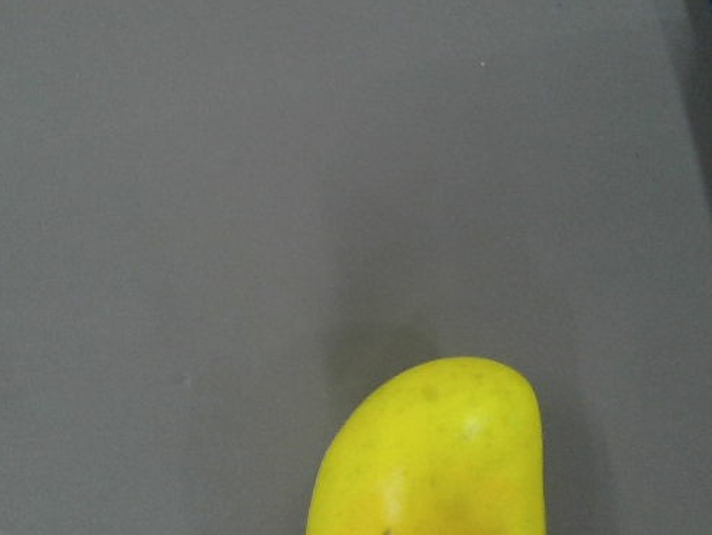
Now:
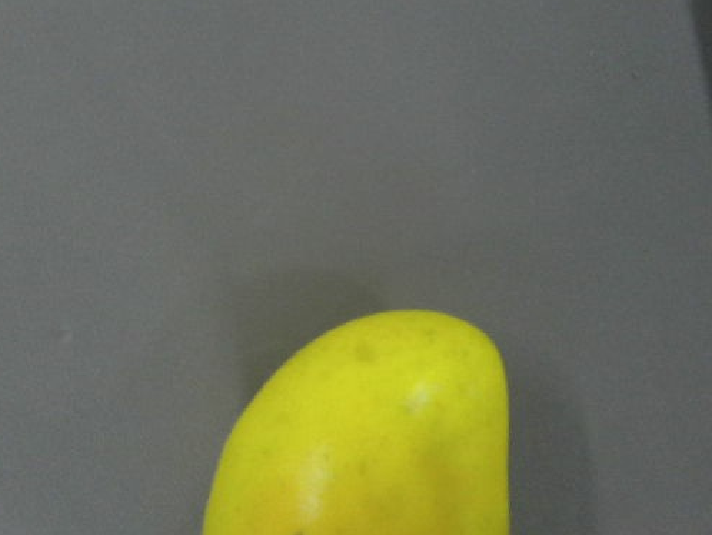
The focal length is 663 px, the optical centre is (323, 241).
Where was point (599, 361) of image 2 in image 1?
[617, 389]
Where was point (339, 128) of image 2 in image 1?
[397, 206]
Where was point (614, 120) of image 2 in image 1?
[622, 192]
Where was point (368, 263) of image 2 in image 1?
[424, 315]
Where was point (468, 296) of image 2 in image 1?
[506, 339]
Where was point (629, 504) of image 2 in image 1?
[646, 506]
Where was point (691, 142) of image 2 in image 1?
[687, 207]
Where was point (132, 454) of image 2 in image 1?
[241, 473]
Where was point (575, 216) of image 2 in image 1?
[592, 271]
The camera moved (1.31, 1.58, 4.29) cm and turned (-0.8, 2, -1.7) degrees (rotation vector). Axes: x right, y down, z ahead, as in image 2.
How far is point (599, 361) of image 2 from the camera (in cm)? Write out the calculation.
Match in image 1: (617, 389)
Lens distortion: small
Corrected for the turn = (617, 389) rotated by (0.8, -2, 1.7) degrees = (585, 385)
Disparity in y = 385 - 361 = 24 px
Pixels from centre = 385 - 241 = 144 px
Depth = (focal length * move down - pixels from centre * move ahead) / disparity = (663 * 1.58 - 144 * 4.29) / 24 = (1047.54 - 617.76) / 24 = 429.78 / 24 = 17.9 cm
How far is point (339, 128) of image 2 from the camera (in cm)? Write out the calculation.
Match in image 1: (397, 206)
Lens distortion: small
Corrected for the turn = (397, 206) rotated by (0.8, -2, 1.7) degrees = (375, 199)
Disparity in y = 199 - 128 = 71 px
Pixels from centre = 199 - 241 = -42 px
Depth = (focal length * move down - pixels from centre * move ahead) / disparity = (663 * 1.58 - (-42) * 4.29) / 71 = (1047.54 - (-180.18)) / 71 = 1227.72 / 71 = 17.3 cm
